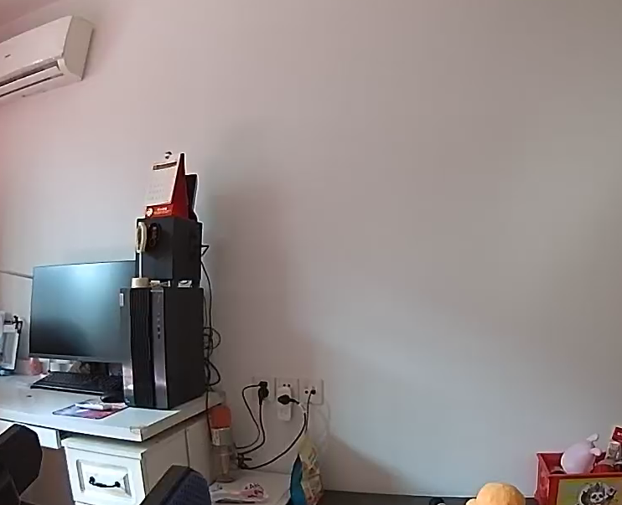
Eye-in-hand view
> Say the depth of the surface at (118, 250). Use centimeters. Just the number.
197.4
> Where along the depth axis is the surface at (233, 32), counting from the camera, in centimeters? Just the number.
196.0
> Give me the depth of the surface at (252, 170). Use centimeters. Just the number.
185.7
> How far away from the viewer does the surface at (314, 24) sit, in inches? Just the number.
73.7
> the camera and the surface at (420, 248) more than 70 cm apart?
Yes.
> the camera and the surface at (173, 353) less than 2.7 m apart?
Yes.
